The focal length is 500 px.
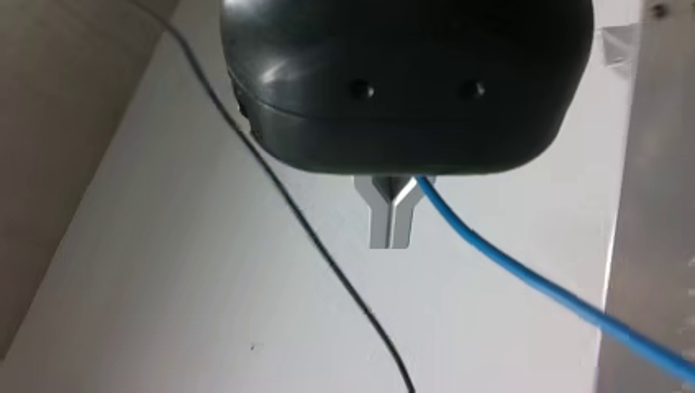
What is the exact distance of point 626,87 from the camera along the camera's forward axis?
0.400 m

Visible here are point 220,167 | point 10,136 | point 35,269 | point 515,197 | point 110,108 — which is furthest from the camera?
point 110,108

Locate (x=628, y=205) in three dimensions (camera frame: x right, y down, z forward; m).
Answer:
(0.197, -0.005, 0.358)

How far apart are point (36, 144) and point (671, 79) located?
3.469 feet

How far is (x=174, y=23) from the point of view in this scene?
109.2 centimetres

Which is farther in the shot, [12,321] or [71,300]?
[12,321]

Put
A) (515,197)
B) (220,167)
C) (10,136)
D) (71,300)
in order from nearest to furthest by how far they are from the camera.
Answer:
(515,197) < (220,167) < (71,300) < (10,136)

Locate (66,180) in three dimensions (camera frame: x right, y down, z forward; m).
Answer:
(-0.599, -0.065, 1.044)

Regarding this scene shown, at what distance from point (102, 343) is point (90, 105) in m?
0.553

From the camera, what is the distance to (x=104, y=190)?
95.6 cm

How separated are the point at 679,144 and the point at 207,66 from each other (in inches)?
31.60

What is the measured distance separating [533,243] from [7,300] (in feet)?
3.324

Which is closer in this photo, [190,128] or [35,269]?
[190,128]

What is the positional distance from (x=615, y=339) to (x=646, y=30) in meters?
0.258

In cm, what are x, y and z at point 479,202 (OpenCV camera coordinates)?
(10.6, -0.8, 41.9)

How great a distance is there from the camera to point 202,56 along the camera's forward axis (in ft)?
3.159

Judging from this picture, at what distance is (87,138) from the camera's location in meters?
1.073

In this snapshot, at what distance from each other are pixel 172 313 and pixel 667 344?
61.0 cm

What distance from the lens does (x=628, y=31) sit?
0.429 meters

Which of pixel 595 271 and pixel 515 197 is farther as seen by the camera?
pixel 515 197

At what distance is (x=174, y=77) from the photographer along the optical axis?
99.7cm

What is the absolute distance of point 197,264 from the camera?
72.9 cm

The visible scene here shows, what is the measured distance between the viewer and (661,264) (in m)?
0.331
